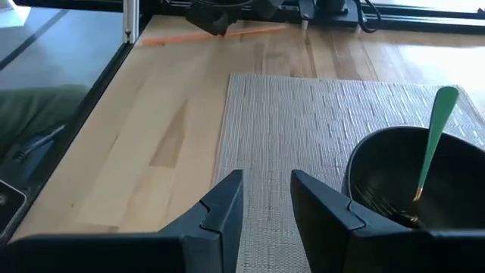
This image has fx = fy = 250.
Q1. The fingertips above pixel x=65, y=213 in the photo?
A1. Yes.

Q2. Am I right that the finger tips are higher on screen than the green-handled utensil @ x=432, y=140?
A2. No.

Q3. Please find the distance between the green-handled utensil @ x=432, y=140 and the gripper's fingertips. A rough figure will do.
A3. About 19 centimetres from the green-handled utensil @ x=432, y=140.

